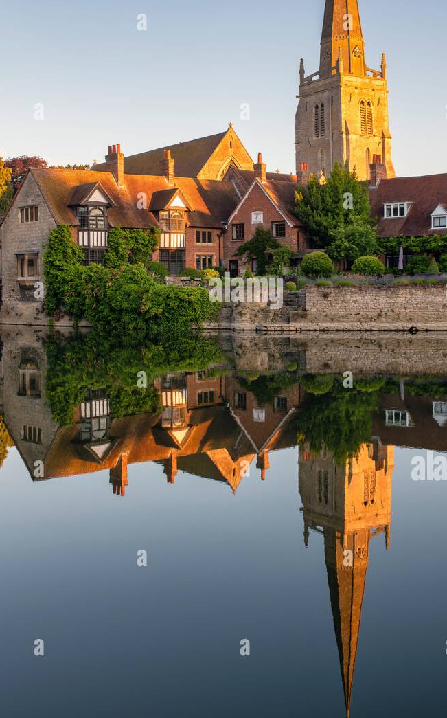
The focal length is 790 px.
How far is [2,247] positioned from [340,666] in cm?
4851

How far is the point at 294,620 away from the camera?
719 cm

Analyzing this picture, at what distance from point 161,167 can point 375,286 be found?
1023 inches

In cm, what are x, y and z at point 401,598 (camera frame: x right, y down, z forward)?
(170, 229, 762)

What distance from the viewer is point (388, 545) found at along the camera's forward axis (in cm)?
898

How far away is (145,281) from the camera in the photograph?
40.8m

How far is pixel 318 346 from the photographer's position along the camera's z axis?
32973mm

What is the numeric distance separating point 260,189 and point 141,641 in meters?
44.6

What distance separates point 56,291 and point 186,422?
3029 centimetres

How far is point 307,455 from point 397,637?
245 inches

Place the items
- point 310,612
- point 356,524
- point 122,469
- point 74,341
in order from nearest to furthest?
point 310,612, point 356,524, point 122,469, point 74,341

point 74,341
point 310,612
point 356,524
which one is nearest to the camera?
point 310,612

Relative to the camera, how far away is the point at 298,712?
587cm

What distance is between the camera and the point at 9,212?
5013 cm

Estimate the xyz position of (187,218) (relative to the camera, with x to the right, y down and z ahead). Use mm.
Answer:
(-2322, -9158, 51127)

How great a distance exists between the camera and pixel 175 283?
42511 mm

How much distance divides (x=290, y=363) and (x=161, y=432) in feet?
40.8

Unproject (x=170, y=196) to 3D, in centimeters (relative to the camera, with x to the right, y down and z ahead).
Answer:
(-332, -1017, 4929)

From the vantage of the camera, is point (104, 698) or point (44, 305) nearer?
point (104, 698)

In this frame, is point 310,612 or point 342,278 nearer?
point 310,612

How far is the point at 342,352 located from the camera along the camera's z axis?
30153 millimetres

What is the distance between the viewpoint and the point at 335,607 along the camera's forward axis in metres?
7.48
